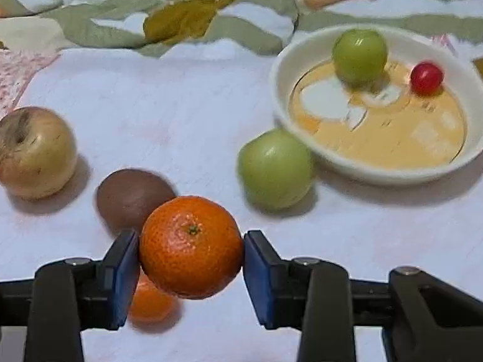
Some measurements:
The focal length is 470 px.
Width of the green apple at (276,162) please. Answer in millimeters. 53
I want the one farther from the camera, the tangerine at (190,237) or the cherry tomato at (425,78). cherry tomato
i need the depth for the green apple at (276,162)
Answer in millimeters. 311
